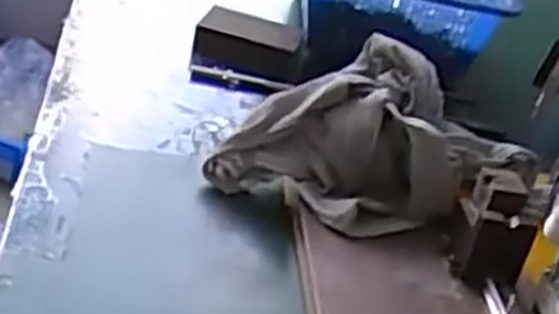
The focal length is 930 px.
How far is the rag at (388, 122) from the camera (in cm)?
70.4
